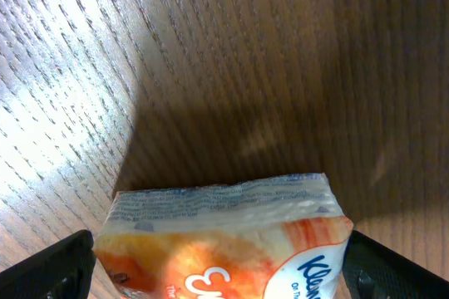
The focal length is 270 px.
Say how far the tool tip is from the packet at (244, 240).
about 0.024 m
